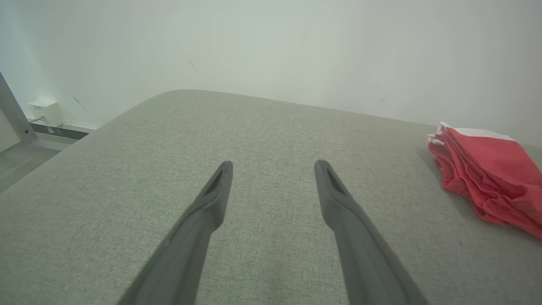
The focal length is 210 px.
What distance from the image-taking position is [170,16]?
542mm

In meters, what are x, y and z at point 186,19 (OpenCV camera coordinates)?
(-0.227, -0.386, 0.542)

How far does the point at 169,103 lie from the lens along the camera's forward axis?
1.328 feet

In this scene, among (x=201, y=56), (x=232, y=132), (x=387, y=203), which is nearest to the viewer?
(x=387, y=203)

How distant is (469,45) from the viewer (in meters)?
0.498

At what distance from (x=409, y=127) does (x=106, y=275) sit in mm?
511

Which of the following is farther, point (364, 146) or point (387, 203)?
point (364, 146)

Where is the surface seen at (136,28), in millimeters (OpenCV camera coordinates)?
(-384, -381, 565)

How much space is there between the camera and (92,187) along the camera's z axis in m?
0.218

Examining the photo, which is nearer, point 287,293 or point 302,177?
point 287,293

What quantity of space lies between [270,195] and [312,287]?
0.315 ft

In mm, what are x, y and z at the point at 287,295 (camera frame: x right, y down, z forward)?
(14, 107, 161)

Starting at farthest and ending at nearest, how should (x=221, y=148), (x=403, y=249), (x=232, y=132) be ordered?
(x=232, y=132), (x=221, y=148), (x=403, y=249)

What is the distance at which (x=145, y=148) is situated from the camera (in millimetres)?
274

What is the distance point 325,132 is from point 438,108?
19.68 inches

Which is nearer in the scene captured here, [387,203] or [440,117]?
[387,203]

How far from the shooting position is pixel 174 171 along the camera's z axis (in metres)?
0.243

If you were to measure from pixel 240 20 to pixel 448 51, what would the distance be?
1.823 feet

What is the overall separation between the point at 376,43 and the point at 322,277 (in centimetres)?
59.0

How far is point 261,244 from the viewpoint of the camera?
0.613 feet

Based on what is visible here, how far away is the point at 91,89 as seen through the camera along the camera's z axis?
0.685 m

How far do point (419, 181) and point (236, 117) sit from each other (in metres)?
0.290

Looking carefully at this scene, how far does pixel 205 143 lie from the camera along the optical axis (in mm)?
286
